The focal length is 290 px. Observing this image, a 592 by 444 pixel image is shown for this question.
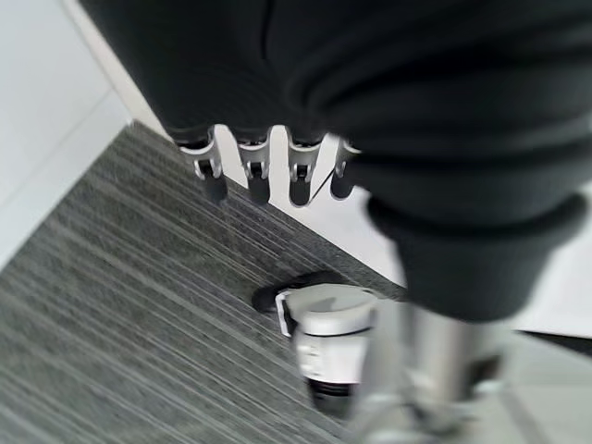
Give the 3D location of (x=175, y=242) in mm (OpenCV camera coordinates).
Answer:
(-266, 8, 605)

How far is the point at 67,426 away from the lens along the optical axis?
0.532 m

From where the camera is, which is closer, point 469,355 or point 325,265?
point 469,355

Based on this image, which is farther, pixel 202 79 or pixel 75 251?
pixel 75 251

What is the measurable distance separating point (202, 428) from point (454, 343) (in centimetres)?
63.1

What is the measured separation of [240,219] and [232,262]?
0.307 ft

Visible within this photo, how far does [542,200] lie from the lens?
0.060m

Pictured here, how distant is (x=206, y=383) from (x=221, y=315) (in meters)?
0.135

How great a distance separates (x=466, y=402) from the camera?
12.9 cm

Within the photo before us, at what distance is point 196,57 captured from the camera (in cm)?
6.4

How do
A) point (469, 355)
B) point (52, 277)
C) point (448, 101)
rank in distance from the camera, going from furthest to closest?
point (52, 277), point (469, 355), point (448, 101)

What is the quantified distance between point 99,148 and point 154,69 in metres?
0.650

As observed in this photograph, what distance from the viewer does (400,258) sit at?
93 mm

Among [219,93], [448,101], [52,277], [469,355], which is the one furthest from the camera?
[52,277]

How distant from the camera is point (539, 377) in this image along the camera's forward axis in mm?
165

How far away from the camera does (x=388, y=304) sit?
0.260 m

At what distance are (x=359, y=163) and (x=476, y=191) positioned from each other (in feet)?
0.089

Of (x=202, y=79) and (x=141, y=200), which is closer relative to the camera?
(x=202, y=79)

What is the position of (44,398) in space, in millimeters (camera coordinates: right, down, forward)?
(-478, 296, 531)

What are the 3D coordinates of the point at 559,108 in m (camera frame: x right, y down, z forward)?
(0.043, -0.022, 0.048)

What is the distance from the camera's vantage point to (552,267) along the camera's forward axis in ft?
1.104

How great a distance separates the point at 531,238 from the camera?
0.225 feet

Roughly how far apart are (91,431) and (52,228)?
396 mm
